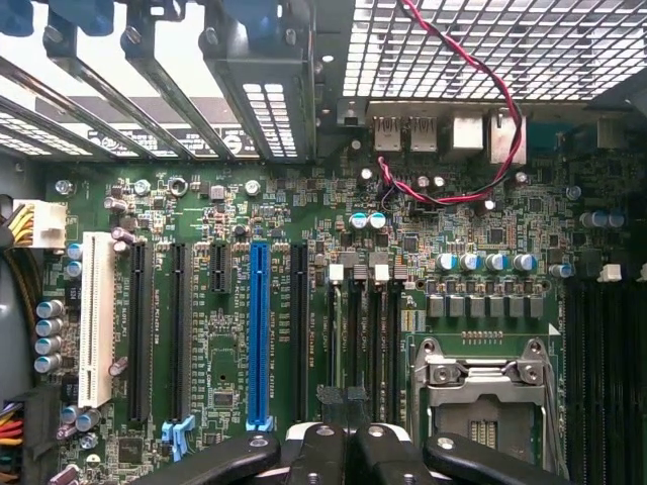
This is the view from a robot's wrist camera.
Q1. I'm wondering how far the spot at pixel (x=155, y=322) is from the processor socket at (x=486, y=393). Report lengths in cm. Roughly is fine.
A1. 18 centimetres

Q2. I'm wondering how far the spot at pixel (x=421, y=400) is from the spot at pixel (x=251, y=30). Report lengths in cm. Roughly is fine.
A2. 18 centimetres

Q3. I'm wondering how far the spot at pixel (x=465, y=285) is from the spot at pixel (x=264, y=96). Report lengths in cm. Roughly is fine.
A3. 14 centimetres

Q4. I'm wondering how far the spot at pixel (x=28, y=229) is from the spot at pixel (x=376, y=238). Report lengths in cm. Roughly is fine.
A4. 17 centimetres

